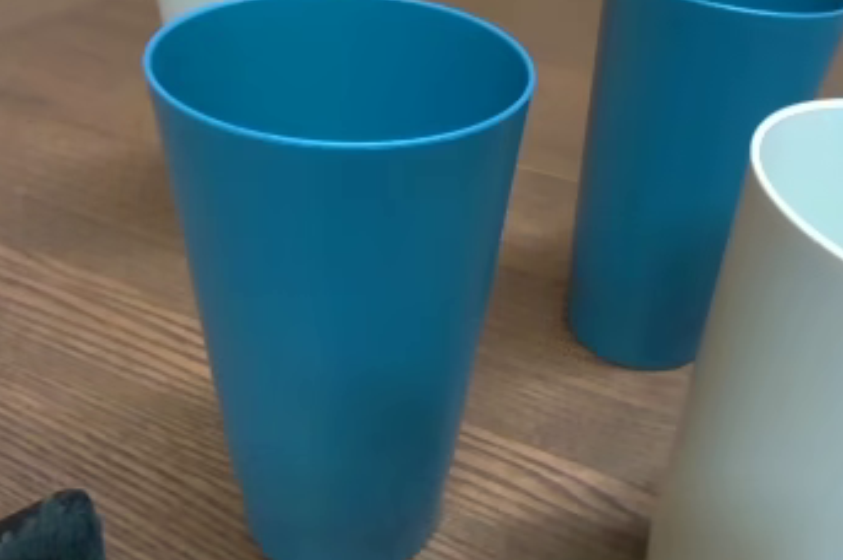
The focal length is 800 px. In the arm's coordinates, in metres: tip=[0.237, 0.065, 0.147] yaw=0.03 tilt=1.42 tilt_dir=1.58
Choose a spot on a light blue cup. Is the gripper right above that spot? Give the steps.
Light blue cup: pixel (342, 97)
Spot straight below the gripper: below the image
Error right in the image ~ -0.045 m
Error up in the image ~ 0.160 m
Image right, in the arm's axes = (cos(yaw), sin(yaw)) = (cos(0.03), sin(0.03)) = (1.000, 0.030)
Image up, in the arm's axes = (-sin(yaw), cos(yaw)) = (-0.030, 1.000)
Move = error right * image right + error up * image up = -0.045 * (1.000, 0.030) + 0.160 * (-0.030, 1.000) = (-0.050, 0.159) m
Target = tip + move = (0.237, 0.065) + (-0.050, 0.159) = (0.187, 0.224) m
Length of the move = sqrt((-0.050)**2 + 0.159**2) = 0.167 m
Lined up (within 0.02 m)? 0.167 >= 0.02, so no
